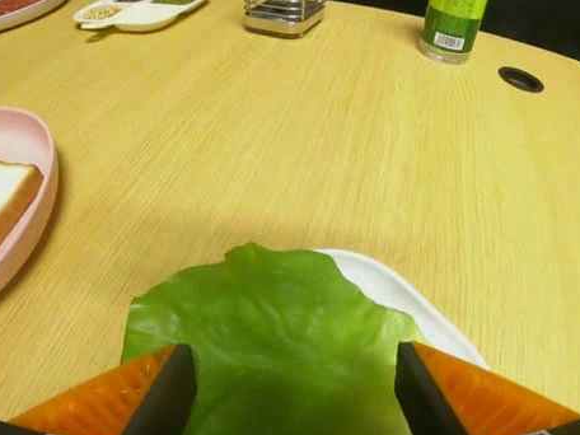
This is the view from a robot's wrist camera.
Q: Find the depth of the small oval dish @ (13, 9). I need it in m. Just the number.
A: 0.472
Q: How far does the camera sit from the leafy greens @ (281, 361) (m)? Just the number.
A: 0.156
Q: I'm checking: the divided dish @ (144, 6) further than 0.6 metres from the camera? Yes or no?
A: no
